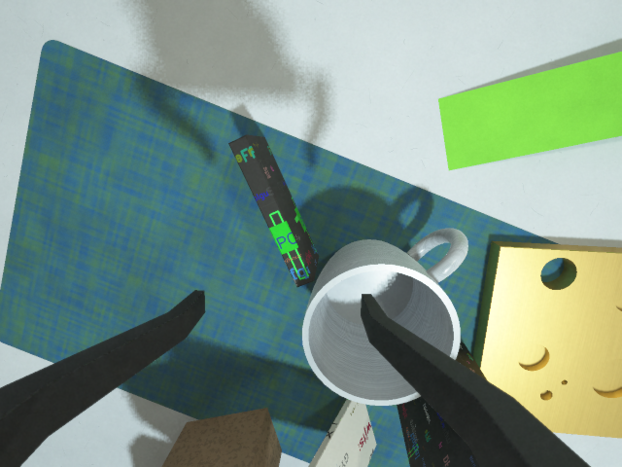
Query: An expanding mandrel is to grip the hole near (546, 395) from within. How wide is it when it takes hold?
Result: About 1cm.
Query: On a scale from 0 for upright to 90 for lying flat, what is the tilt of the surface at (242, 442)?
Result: About 0 degrees.
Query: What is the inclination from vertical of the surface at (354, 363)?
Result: About 4 degrees.
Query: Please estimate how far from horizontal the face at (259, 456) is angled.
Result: About 89 degrees.
